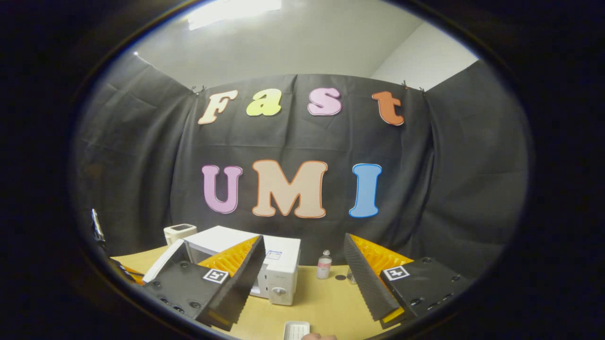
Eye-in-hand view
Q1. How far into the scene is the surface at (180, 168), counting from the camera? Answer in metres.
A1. That's 0.793 metres.

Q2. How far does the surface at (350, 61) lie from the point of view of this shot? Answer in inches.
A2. The depth is 59.0 inches.

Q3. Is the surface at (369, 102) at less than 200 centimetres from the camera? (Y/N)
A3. Y.

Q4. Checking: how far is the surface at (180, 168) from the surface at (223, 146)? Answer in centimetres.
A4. Roughly 40.1 centimetres.

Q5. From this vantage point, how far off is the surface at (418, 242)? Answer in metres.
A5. The surface at (418, 242) sits about 0.636 metres away.

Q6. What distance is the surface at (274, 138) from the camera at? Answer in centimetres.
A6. Estimated at 78.3 centimetres.

